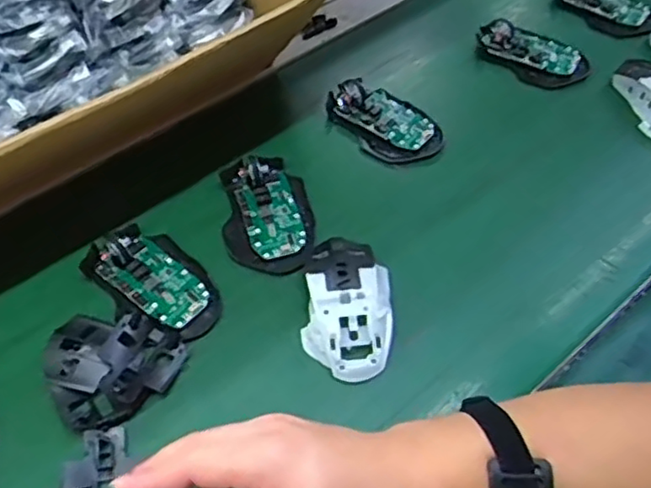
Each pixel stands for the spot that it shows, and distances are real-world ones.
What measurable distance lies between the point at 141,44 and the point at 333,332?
31.8cm

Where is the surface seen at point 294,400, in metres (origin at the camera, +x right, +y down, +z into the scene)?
(-0.022, 0.110, 0.453)

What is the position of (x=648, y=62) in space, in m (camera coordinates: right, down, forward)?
(0.311, -0.174, 0.607)

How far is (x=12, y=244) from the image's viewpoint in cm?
68.6

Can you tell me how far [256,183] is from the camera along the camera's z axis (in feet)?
1.787

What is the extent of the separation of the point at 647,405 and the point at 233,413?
26.6 centimetres

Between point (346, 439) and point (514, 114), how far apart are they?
1.260 feet

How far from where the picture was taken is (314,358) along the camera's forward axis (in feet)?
1.522

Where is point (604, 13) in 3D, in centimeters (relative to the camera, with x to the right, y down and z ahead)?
(30.2, -25.0, 68.7)

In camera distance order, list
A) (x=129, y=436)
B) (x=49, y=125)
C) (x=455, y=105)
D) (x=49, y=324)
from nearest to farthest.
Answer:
(x=129, y=436), (x=49, y=324), (x=49, y=125), (x=455, y=105)

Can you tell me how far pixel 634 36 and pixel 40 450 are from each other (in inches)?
26.25

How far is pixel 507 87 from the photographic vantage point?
63.5 centimetres

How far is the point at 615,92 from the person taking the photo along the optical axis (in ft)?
2.011

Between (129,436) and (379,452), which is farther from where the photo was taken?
(129,436)

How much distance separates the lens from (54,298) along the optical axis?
0.502 metres

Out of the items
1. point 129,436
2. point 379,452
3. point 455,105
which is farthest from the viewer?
point 455,105

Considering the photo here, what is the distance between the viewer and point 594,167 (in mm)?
577

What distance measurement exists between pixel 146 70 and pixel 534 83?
1.219 feet

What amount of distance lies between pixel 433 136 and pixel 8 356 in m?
0.391

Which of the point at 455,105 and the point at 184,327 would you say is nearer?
the point at 184,327

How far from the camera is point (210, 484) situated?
0.333 meters

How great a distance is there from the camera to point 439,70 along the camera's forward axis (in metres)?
0.647
